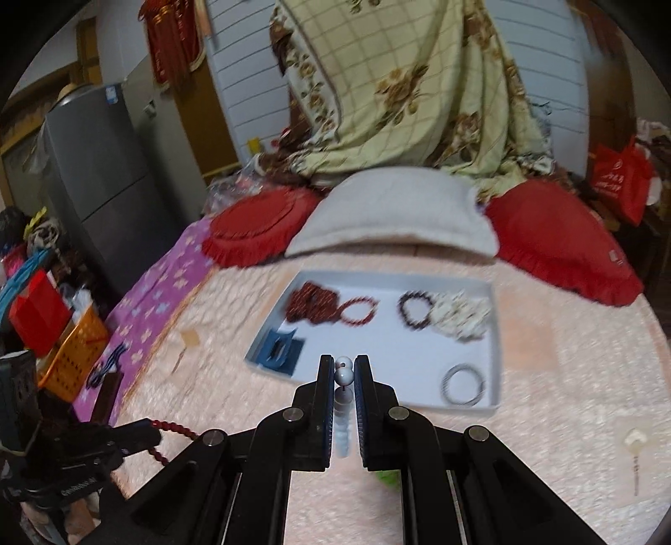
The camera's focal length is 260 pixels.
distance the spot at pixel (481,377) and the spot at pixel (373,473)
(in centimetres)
17.2cm
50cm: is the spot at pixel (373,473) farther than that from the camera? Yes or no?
no
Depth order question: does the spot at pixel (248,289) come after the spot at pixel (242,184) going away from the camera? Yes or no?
no
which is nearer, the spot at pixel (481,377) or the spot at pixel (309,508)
the spot at pixel (309,508)
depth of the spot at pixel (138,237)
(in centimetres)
115.5cm
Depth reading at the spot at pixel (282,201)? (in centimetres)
62.2cm
